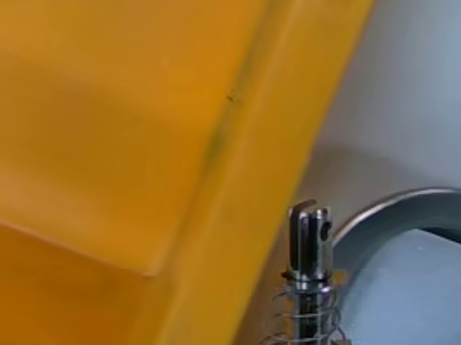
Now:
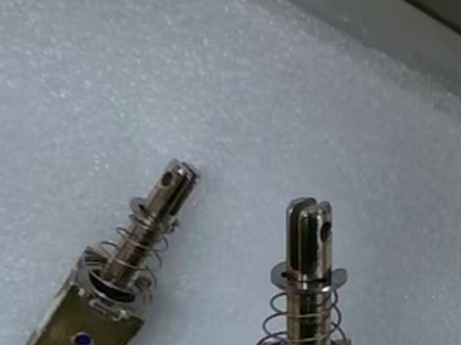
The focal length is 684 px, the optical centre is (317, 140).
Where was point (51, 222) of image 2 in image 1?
out of view
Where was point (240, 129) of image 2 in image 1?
out of view
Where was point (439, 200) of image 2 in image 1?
out of view
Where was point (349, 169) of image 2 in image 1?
out of view
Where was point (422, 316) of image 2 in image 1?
out of view
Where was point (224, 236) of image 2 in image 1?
out of view
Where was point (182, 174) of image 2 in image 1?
out of view
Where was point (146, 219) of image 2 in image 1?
out of view
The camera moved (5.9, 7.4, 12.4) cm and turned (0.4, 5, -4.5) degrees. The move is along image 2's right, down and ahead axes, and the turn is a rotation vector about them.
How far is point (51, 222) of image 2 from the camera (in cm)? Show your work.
In image 1: out of view, so can't triangulate
Depth ≈ 11.9 cm
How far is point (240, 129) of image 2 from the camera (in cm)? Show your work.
In image 1: out of view, so can't triangulate
Depth ≈ 12.0 cm
